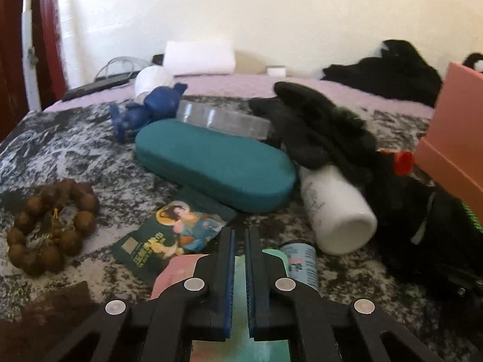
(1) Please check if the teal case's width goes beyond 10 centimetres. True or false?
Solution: False.
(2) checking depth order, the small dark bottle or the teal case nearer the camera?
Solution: The small dark bottle.
